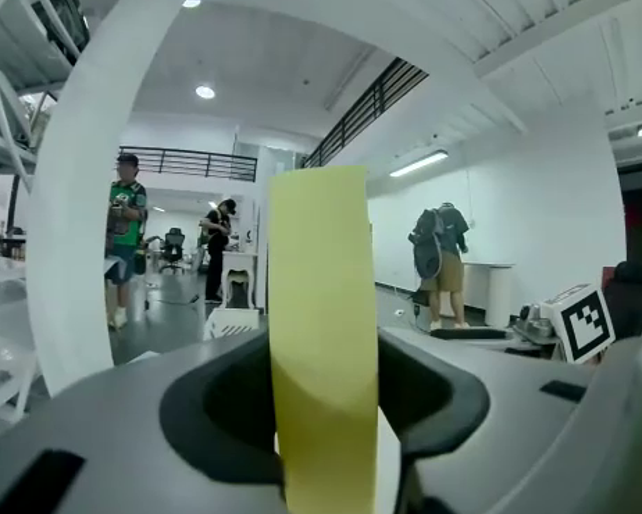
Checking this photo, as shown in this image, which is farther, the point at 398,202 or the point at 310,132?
the point at 310,132

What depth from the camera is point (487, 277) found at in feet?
8.20

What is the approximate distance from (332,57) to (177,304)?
253.26 inches

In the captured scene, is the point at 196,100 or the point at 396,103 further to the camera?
the point at 196,100

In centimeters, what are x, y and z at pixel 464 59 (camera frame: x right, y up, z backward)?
(126.5, 165.3, -109.5)

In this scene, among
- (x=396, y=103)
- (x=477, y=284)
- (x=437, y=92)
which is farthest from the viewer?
(x=477, y=284)

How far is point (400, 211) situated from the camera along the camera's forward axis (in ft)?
13.25

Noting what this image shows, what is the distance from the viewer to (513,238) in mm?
2084

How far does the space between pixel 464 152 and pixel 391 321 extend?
2.74 m

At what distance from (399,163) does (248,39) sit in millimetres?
4665

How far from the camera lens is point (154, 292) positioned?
2955mm

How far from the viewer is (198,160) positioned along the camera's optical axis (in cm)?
556.4

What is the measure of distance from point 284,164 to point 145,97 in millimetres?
5291

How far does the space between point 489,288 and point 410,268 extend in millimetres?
1789

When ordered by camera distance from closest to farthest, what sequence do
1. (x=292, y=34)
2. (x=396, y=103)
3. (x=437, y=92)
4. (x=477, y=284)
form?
(x=437, y=92) < (x=396, y=103) < (x=477, y=284) < (x=292, y=34)

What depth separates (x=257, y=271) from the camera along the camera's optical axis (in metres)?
2.61

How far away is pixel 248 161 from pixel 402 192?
506.7 cm

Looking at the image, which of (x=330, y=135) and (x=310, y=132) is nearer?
(x=330, y=135)

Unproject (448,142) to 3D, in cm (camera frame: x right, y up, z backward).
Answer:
(201.5, 174.0, -266.5)

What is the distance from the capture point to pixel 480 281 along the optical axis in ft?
8.57

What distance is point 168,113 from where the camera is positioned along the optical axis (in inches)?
193.13

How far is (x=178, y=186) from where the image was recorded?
5.31 m

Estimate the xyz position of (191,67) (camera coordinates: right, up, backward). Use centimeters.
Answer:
(-360.9, 498.8, -372.4)
